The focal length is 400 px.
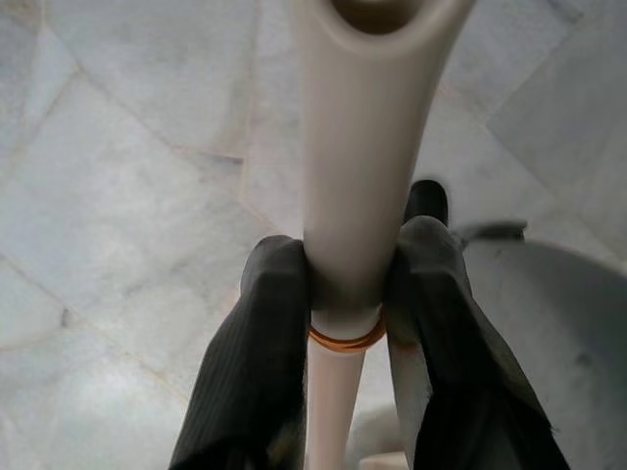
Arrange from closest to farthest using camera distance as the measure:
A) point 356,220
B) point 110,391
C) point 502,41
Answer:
1. point 356,220
2. point 502,41
3. point 110,391

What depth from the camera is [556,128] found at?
557 millimetres

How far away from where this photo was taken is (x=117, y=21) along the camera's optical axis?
1.874ft

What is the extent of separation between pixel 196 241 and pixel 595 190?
592 mm

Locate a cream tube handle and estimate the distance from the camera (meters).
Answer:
(358, 147), 0.064 meters

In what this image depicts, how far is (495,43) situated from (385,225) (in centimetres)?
58.2

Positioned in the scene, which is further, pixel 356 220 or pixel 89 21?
pixel 89 21

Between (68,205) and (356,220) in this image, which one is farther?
(68,205)

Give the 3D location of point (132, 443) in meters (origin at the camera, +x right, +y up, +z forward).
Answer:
(-0.321, -0.363, 0.688)

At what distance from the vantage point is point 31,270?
0.646 metres

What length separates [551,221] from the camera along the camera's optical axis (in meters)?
0.576

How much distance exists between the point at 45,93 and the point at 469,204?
0.649m

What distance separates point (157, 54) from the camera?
22.64 inches

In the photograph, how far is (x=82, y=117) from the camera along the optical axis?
0.595 m

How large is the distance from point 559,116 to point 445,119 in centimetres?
15.9

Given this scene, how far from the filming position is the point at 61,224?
629 mm

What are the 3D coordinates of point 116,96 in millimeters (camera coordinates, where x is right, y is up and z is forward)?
(-299, 205, 587)

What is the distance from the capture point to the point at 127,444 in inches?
27.12
